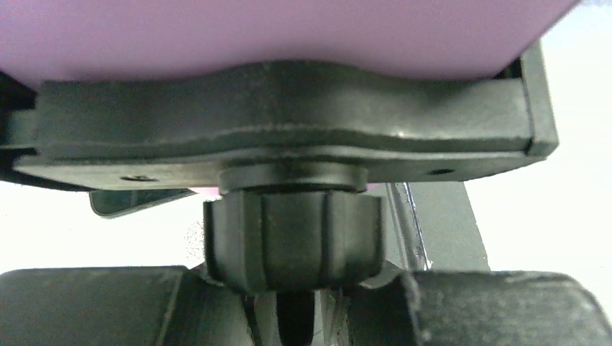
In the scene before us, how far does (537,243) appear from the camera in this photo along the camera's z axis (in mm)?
282

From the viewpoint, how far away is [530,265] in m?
0.272

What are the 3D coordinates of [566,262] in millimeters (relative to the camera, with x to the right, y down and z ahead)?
(236, 79, 279)

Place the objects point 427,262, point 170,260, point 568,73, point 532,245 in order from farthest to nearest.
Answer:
point 568,73 → point 532,245 → point 427,262 → point 170,260

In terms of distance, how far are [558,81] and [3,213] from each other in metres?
0.576

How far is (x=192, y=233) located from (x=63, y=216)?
9.9 cm

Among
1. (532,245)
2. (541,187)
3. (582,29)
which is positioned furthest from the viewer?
(582,29)

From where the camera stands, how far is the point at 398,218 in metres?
0.274

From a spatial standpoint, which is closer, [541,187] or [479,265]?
[479,265]

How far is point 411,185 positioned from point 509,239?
3.96 inches

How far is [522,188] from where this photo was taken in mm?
305

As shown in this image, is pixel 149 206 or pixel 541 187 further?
pixel 541 187

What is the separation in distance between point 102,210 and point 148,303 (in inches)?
9.83

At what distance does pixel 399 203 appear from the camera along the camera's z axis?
280 mm

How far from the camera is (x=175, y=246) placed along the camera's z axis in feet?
0.786

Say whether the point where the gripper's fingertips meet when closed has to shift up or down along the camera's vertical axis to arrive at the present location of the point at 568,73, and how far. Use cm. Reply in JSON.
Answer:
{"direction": "up", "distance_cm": 14.7}

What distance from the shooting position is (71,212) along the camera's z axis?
0.785 ft

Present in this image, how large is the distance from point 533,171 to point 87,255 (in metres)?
0.410

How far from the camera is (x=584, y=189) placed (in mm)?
315

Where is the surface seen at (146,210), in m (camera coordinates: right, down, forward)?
(-0.130, 0.027, 0.248)

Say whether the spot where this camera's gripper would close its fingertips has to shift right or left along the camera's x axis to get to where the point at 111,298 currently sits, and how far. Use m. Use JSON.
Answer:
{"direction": "left", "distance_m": 0.018}

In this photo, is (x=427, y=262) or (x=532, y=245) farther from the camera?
(x=532, y=245)

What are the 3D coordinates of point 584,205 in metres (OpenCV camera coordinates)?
(0.277, 0.029, 0.307)

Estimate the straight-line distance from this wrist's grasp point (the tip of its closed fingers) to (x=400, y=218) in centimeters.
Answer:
15.3

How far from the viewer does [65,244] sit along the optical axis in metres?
0.229

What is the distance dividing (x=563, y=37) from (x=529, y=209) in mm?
280

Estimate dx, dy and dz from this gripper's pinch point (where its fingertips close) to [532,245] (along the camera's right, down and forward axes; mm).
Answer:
(209, 45, 132)
